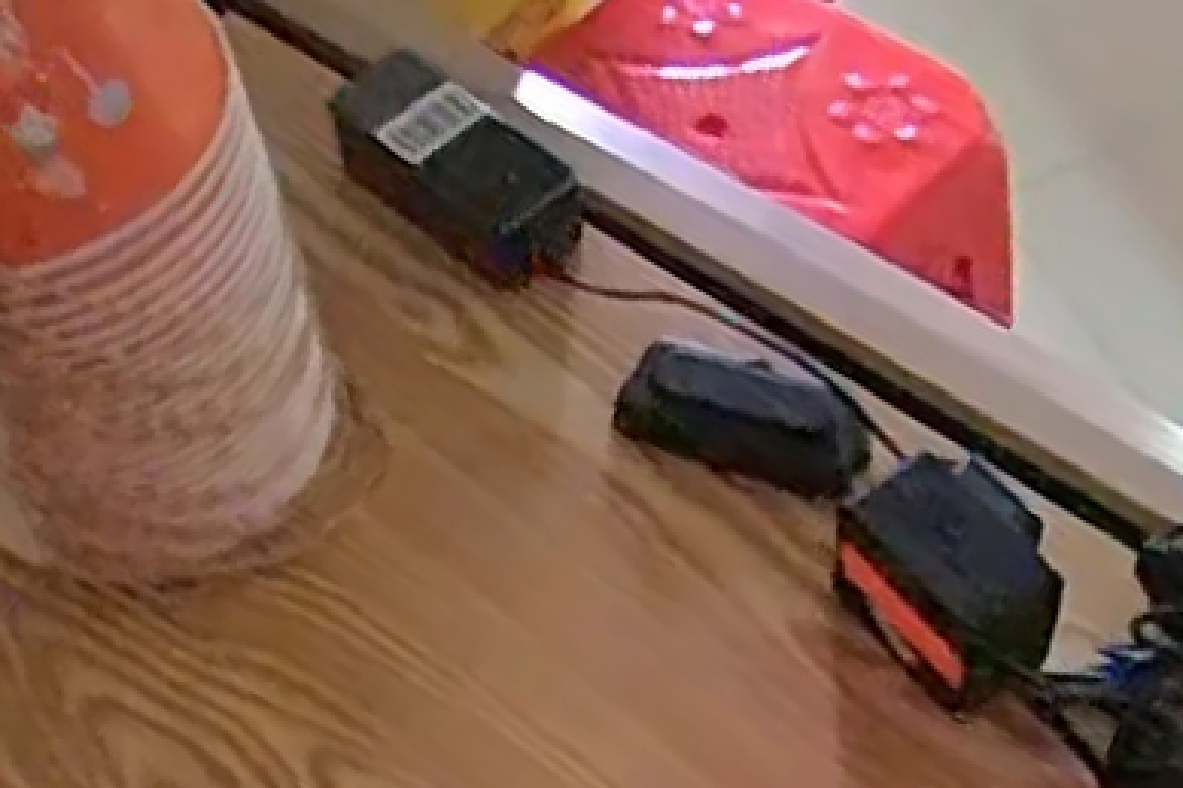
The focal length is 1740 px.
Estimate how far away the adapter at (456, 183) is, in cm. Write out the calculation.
Edge pixels: (342, 84), (573, 258)
Real size ≈ 14.0 cm
Size in the image = √((573 − 342)² + (258 − 84)²) = 289 px
Distance = focal length × real size ÷ size in the image = 1740 × 14.0 ÷ 289 = 84.3 cm
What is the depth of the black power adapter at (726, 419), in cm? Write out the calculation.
Edge pixels: (625, 376), (870, 454)
Real size ≈ 11.1 cm
Size in the image = √((870 − 625)² + (454 − 376)²) = 257 px
Distance = focal length × real size ÷ size in the image = 1740 × 11.1 ÷ 257 = 75.2 cm
